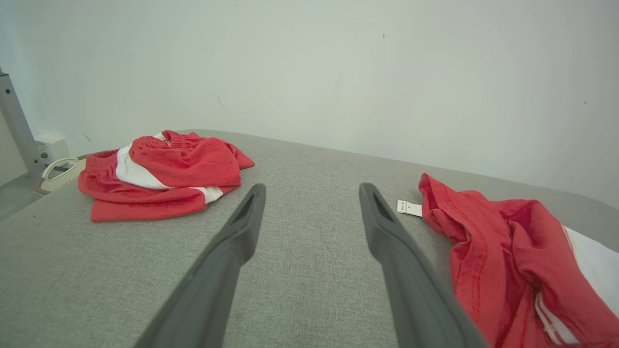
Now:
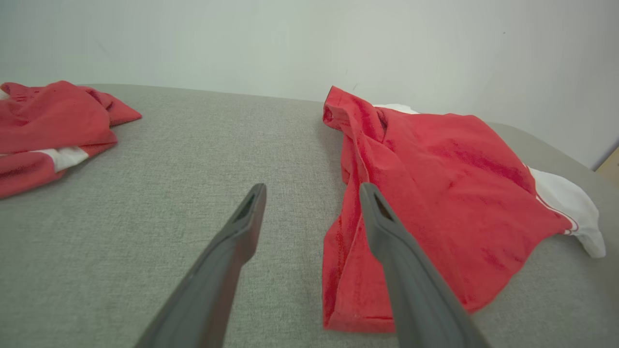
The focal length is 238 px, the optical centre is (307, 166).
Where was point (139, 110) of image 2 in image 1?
[252, 159]
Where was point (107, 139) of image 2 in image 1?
[236, 183]
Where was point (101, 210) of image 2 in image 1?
hidden
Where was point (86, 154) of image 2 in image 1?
[221, 193]
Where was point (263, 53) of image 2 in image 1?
[343, 112]
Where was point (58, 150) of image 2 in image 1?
[206, 188]
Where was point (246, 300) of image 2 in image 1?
[337, 333]
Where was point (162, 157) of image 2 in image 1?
[271, 201]
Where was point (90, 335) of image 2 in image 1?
[226, 334]
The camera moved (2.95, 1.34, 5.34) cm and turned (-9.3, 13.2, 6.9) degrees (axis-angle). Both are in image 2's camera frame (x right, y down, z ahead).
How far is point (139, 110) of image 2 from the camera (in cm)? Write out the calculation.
Match in image 1: (252, 159)
Lens distortion: small
Corrected for the turn = (252, 159) rotated by (9.3, -13.2, -6.9) degrees = (185, 128)
Parallax in x = 185 − 139 = 46 px
Pixels from centre = 185 − 307 = -122 px
Depth = (focal length × move right − pixels from centre × move ahead) / parallax = (238 × 2.95 − (-122) × 5.34) / 46 = (702.1 − (-651.48)) / 46 = 1353.58 / 46 = 29.4 cm
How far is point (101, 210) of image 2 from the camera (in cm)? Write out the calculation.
Match in image 1: hidden, so can't triangulate
Estimated depth ≈ 16.7 cm
